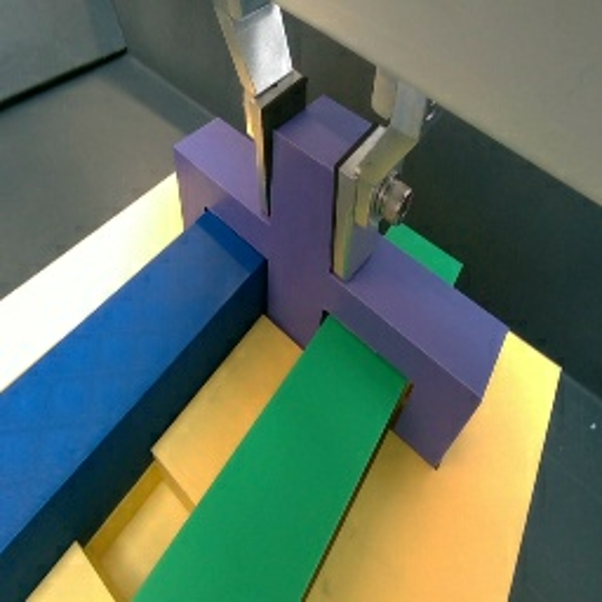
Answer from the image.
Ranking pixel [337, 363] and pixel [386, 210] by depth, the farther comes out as pixel [337, 363].
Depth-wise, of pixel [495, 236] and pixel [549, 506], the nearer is pixel [549, 506].
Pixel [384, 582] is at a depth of 5.2 inches.
